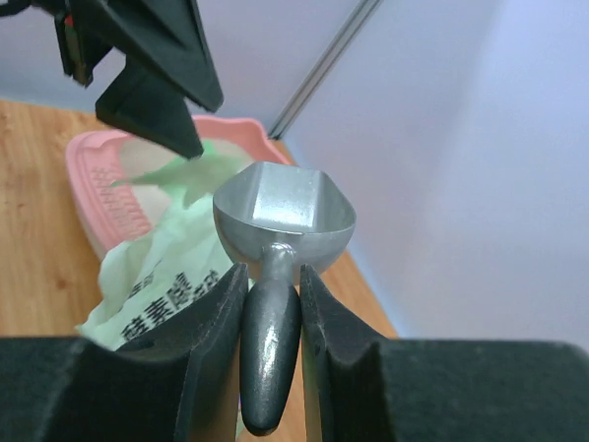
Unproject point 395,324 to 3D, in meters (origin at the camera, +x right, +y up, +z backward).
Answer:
(0.221, -0.227, -0.837)

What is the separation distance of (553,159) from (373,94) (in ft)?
1.276

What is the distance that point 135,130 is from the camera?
0.265 m

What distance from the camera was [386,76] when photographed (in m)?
0.839

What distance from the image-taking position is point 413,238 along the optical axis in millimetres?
806

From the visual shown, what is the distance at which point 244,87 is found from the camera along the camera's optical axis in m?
0.897

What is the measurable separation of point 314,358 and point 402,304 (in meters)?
0.795

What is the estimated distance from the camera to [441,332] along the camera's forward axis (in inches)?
30.07

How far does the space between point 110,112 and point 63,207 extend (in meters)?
0.366

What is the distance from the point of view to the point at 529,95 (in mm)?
650

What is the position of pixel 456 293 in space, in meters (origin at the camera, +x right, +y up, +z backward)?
(0.315, -0.142, -0.743)

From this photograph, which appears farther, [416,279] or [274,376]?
[416,279]

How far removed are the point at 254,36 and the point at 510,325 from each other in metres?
0.749

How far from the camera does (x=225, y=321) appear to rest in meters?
0.091

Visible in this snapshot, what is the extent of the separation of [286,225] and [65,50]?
0.549 feet

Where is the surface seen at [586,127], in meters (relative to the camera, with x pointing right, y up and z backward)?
(0.455, 0.146, -0.597)

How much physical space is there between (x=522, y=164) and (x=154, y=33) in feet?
2.150

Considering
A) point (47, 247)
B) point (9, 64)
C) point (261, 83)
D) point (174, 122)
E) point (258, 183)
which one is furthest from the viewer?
point (261, 83)

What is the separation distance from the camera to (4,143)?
0.561 meters

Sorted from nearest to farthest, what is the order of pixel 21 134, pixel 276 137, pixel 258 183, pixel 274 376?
pixel 274 376
pixel 258 183
pixel 21 134
pixel 276 137

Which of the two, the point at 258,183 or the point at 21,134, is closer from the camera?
the point at 258,183

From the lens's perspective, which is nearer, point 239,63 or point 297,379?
point 297,379

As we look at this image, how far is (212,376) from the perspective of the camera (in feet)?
0.244
